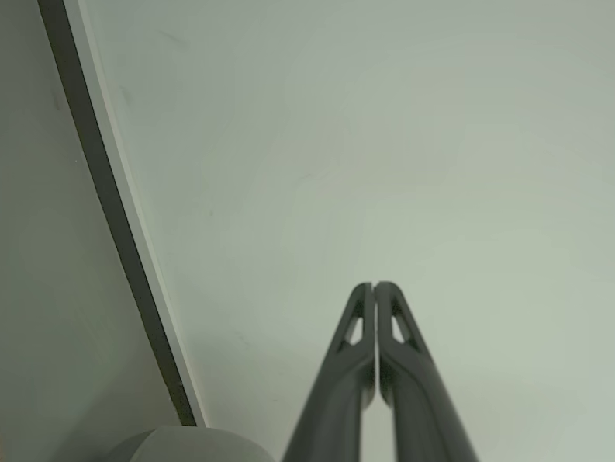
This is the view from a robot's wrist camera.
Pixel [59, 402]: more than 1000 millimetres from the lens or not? nope
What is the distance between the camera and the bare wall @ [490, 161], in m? 0.597 metres
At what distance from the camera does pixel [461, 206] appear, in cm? 63.6 centimetres
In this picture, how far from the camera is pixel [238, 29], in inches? 23.3 inches
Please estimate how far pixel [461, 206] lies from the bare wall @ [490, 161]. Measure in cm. 8.8 centimetres
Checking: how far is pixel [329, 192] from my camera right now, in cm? 67.1 centimetres
